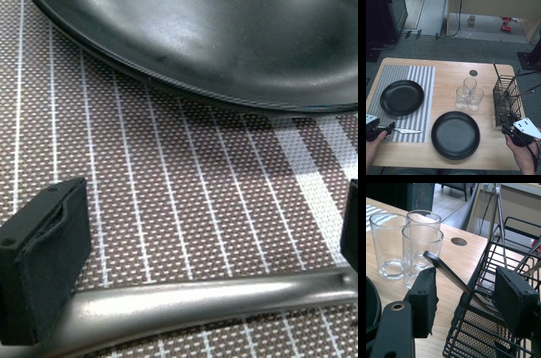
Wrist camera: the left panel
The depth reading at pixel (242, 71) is 0.147m.
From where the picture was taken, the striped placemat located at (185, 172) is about 0.121m away.
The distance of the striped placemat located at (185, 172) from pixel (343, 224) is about 0.056m.
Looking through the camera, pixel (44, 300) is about 0.067m away.
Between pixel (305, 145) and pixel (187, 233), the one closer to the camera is pixel (187, 233).
